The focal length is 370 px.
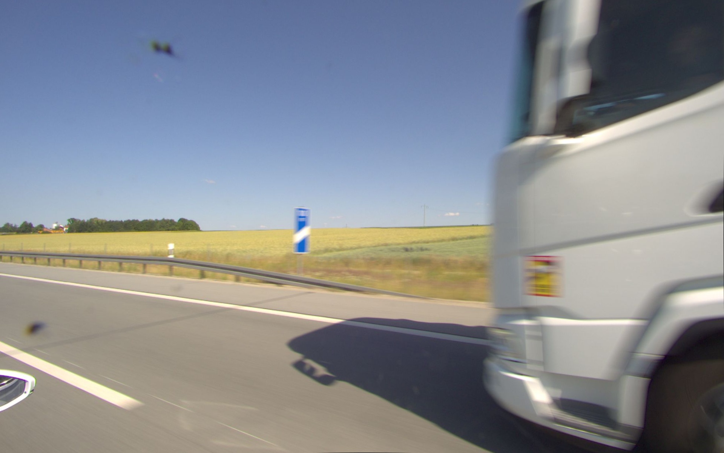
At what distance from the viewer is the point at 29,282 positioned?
12.5m

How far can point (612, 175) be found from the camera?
6.76 ft

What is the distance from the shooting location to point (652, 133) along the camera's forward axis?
2082 millimetres

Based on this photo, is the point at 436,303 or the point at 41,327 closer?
the point at 41,327

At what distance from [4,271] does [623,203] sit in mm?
23115

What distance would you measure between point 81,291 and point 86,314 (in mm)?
4103

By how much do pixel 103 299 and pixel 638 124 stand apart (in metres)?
10.7

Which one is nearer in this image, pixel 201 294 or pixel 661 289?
pixel 661 289

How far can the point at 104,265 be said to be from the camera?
2088 centimetres

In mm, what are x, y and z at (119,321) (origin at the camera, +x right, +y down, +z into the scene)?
(-4383, 1533, 6686)

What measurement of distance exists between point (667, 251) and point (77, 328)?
25.5 feet

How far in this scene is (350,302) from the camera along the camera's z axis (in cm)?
859

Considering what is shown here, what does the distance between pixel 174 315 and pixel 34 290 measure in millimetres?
6571

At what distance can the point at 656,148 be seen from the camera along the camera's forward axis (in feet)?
6.79

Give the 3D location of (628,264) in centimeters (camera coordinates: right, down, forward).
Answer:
(157, 18, 218)

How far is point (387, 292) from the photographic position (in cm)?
968

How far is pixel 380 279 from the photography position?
1428 centimetres

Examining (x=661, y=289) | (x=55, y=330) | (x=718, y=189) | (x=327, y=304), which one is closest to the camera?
(x=718, y=189)

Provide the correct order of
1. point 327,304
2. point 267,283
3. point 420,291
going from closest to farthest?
point 327,304, point 420,291, point 267,283

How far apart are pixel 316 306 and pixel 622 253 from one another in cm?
661

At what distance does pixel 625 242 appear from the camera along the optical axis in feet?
7.17

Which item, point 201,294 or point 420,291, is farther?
point 420,291

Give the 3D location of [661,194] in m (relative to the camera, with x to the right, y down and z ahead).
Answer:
(1.65, -0.21, 2.05)
